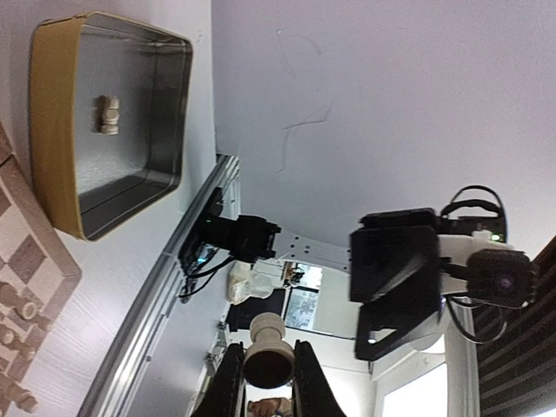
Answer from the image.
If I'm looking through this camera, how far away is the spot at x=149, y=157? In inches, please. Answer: 14.2 in.
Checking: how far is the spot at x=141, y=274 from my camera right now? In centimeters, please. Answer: 40.5 cm.
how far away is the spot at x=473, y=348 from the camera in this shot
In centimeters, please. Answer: 61.4 cm.
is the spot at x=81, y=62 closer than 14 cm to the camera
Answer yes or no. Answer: No.
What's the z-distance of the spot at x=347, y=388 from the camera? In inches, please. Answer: 158.1 in.
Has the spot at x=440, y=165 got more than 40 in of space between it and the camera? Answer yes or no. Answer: No.
